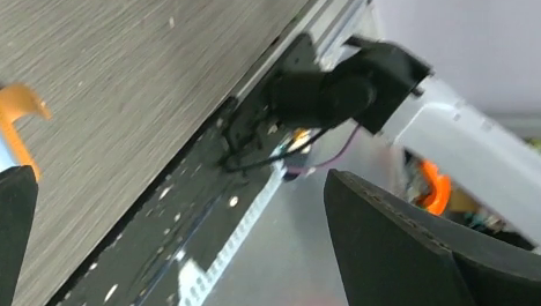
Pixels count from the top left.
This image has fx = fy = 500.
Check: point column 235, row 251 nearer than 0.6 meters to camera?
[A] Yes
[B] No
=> A
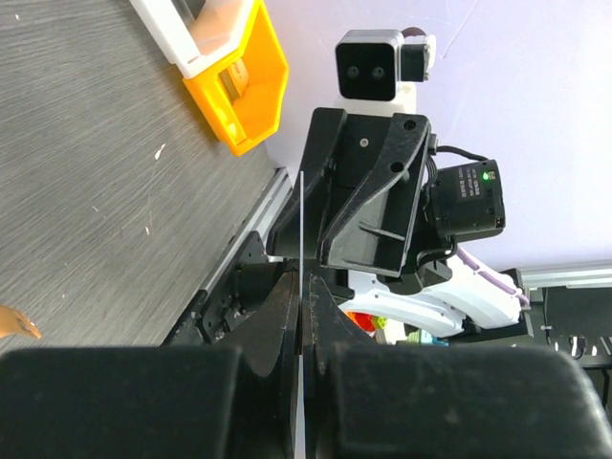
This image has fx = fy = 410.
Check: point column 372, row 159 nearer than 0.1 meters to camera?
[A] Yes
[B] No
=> B
